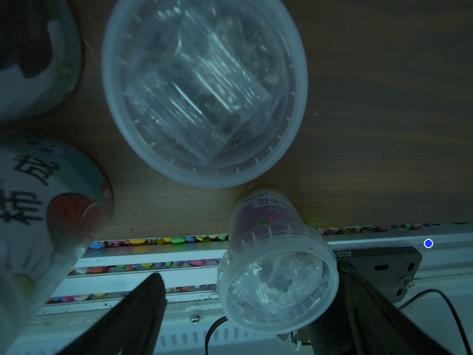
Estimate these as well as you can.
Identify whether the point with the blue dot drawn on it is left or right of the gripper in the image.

right

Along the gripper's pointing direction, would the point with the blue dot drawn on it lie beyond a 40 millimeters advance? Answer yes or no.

yes

